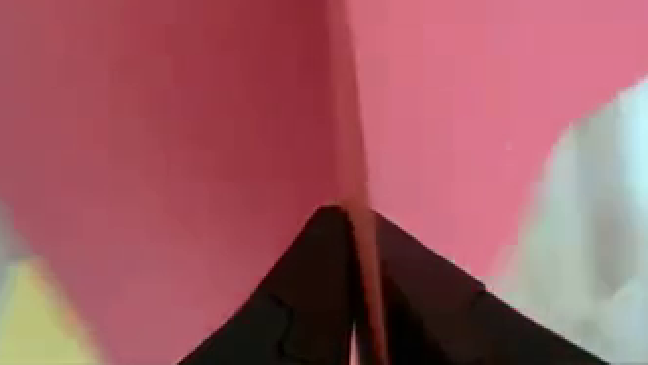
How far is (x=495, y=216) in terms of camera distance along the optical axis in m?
0.26

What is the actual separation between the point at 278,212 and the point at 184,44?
0.06 meters

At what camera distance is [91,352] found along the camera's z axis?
7.75 inches

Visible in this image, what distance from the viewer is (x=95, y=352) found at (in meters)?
0.20

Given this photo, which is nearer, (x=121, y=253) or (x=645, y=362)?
(x=121, y=253)

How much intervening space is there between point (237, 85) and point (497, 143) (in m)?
0.11

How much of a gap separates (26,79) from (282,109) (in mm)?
73

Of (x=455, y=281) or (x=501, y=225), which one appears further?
(x=501, y=225)

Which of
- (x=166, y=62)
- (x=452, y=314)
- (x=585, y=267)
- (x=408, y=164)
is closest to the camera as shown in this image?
(x=452, y=314)

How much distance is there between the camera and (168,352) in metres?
0.21

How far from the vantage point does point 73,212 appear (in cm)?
17.8

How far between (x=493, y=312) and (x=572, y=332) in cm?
27.8

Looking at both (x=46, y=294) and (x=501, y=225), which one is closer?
(x=46, y=294)

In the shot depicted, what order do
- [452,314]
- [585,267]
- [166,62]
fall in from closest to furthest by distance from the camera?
[452,314] < [166,62] < [585,267]

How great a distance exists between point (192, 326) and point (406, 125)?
0.319 ft

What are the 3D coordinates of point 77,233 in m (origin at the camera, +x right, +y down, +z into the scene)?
(-0.070, 0.014, 0.181)

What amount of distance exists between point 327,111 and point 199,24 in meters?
0.05

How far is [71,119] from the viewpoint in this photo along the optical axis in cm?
16.9

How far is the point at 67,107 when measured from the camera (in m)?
0.17

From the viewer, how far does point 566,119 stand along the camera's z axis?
264 millimetres

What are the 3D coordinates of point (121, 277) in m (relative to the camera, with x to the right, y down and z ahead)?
(-0.061, 0.028, 0.191)

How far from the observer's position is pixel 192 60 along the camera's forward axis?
0.18 m

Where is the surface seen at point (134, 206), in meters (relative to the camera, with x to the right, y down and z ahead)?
(-0.055, 0.007, 0.185)
